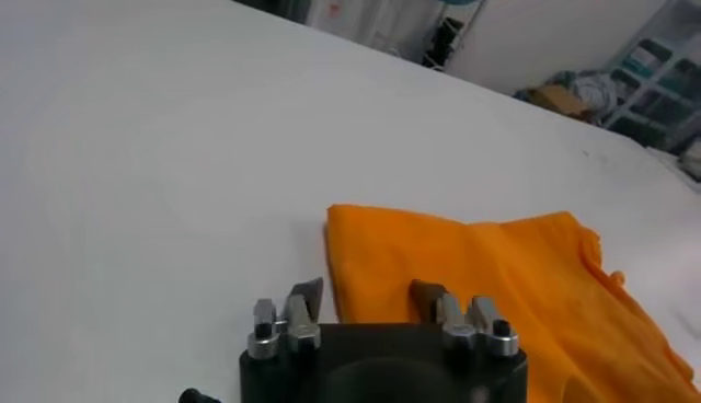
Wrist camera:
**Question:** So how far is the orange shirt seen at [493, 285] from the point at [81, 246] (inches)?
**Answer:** 10.4 inches

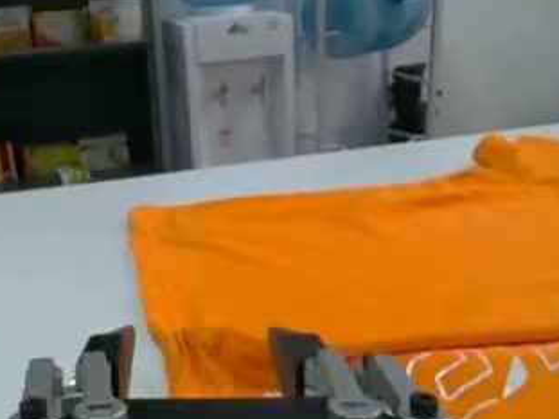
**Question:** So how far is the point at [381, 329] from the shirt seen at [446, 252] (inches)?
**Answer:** 4.5 inches

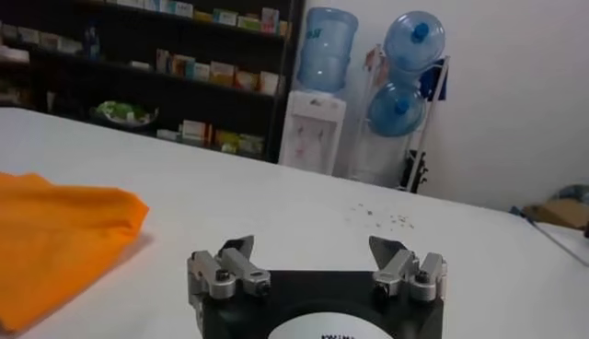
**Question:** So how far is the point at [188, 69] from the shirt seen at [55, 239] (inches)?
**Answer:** 67.9 inches

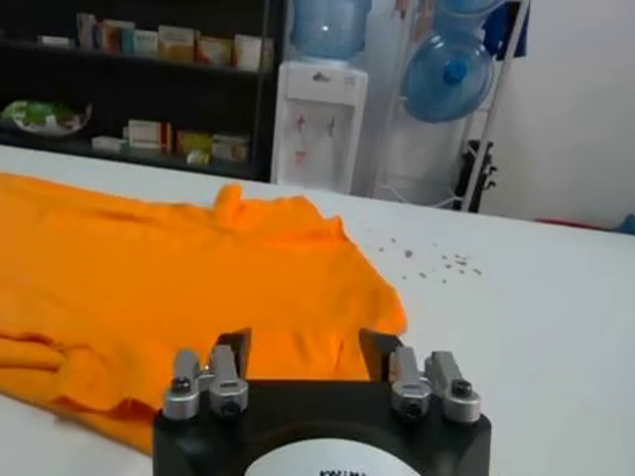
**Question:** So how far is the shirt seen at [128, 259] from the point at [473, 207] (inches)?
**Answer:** 63.3 inches

